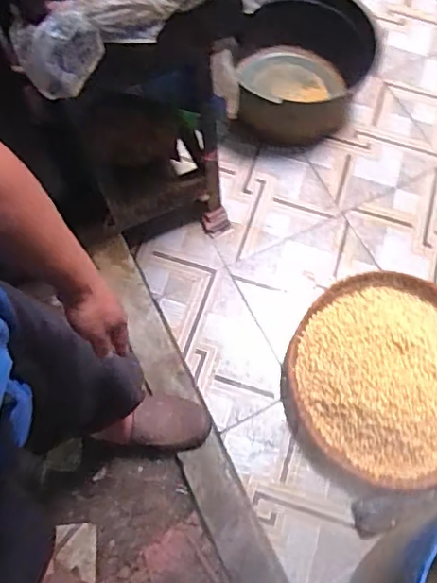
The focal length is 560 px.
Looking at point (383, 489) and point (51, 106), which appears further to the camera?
point (383, 489)

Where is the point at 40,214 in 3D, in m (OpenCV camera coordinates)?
(-0.163, -0.073, 0.522)

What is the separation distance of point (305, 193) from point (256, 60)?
0.515 meters

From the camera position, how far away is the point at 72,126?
48.08 inches

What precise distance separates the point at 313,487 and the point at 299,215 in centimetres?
75.4

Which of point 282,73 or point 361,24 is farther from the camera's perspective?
point 282,73

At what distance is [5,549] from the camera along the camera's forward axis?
898 mm

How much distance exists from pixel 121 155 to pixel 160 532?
849 millimetres

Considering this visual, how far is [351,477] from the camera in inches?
54.88

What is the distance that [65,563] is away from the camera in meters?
1.248

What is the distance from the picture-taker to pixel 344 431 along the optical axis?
140.8 centimetres

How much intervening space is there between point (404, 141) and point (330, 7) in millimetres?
490

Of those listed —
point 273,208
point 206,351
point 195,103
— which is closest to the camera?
point 195,103

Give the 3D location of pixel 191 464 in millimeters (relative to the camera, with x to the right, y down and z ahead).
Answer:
(-57, 379, 1302)

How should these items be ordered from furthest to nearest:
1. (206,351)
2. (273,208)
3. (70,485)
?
1. (273,208)
2. (206,351)
3. (70,485)

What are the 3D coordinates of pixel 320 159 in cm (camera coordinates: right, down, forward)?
(32.6, -42.6, 173.4)

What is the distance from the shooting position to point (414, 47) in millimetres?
1907

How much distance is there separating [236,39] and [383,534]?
115.3 centimetres

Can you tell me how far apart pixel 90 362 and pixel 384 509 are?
34.90 inches

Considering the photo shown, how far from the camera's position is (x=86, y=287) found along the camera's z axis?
0.611 meters

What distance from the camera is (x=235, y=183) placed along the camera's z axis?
1.683m

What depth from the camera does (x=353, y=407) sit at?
1384 mm

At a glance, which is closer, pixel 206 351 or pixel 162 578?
pixel 162 578
